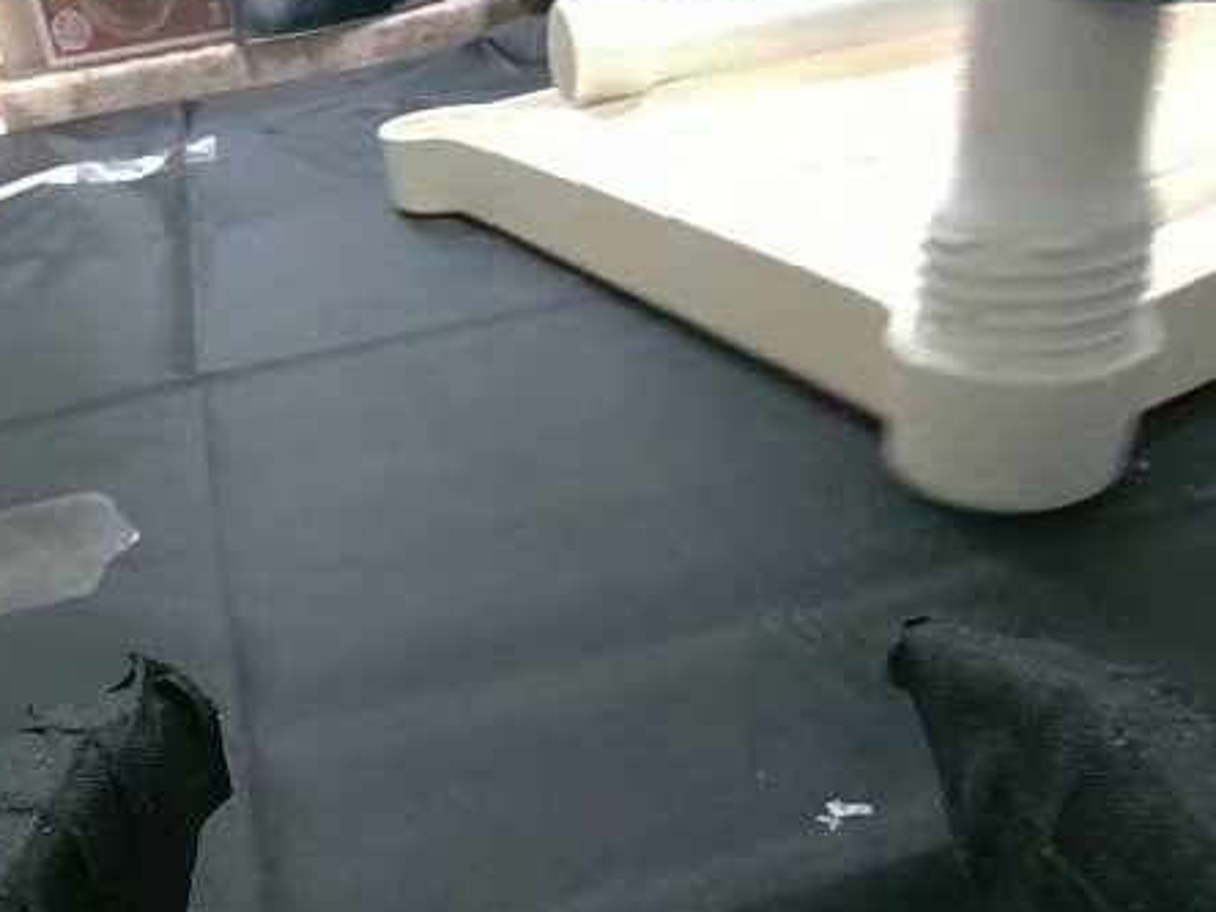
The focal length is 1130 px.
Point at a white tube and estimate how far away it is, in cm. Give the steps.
Position in the image: (1025, 346)
Endpoints: (984, 509), (1107, 0)
Size in pixels = √((1107 − 984)² + (509 − 0)²) = 524 px
Real size ≈ 10.0 cm
Depth = focal length × real size / size in pixels = 1130 × 10.0 / 524 = 21.6 cm
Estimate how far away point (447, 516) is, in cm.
28.2
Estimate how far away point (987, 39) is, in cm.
21.6
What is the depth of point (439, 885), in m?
0.185
